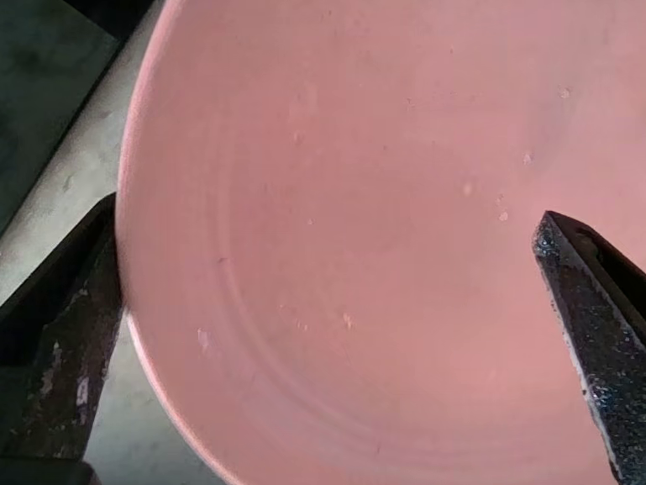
[INFO] the salmon-pink plate near column 428, row 181 observed depth: 154 mm.
[INFO] viewer distance to point column 310, row 133: 138 mm.
[INFO] estimated depth of point column 641, row 349: 81 mm.
[INFO] closer to camera (point column 486, row 271 vs point column 94, row 76): Point column 94, row 76.
[INFO] point column 422, row 157 distance from viewpoint: 151 mm.
